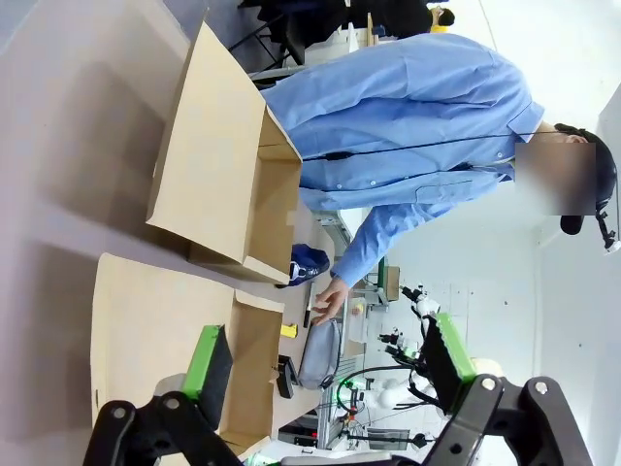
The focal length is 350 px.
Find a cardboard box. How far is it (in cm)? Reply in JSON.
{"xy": [229, 167], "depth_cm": 40.5}
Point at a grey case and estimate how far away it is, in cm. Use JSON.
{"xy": [322, 349], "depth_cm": 98.0}
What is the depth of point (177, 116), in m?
0.303
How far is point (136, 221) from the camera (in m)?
0.371
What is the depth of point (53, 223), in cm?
26.2
